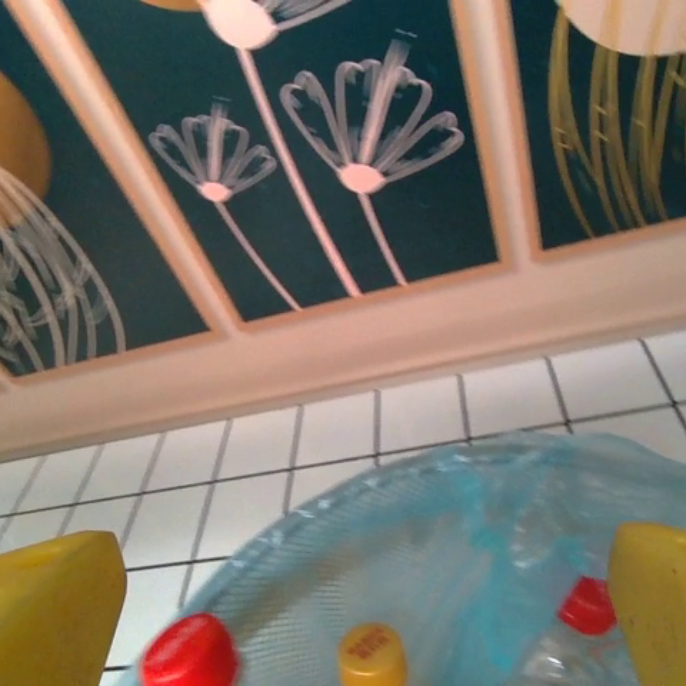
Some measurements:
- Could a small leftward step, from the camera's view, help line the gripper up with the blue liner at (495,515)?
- no
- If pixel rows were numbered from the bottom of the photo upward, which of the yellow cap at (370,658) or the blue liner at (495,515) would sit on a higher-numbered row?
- the blue liner
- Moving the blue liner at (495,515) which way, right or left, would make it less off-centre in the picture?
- left
